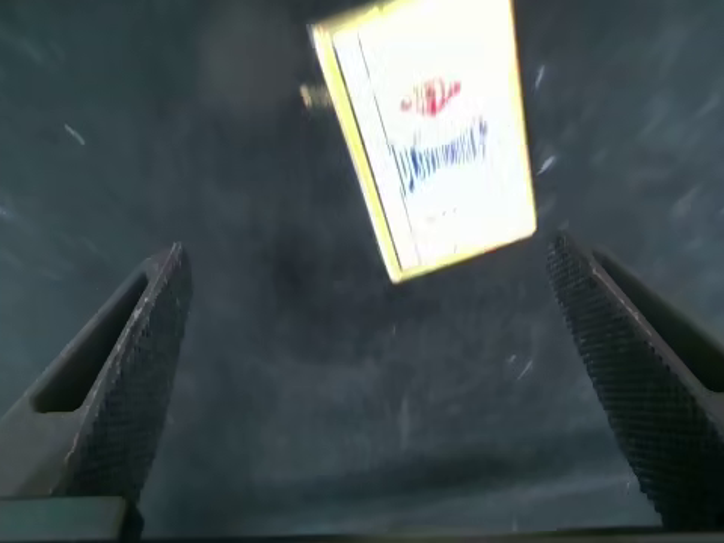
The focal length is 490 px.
Input: How far from the camera would you say point [177, 319] is?
Output: 0.108 m
Input: Judging by depth only, is the box located at [438, 128] nearer to the viewer than point [364, 260]?
Output: yes
Input: Estimate the camera's range to point [82, 243].
Output: 0.179 m
Input: For this image, determine the depth of point [430, 276].
Output: 0.218 m
Input: Which is further off, point [637, 107] or point [3, 199]?
Output: point [637, 107]
Input: What's the camera's distance to point [542, 401]?
Output: 0.273 m
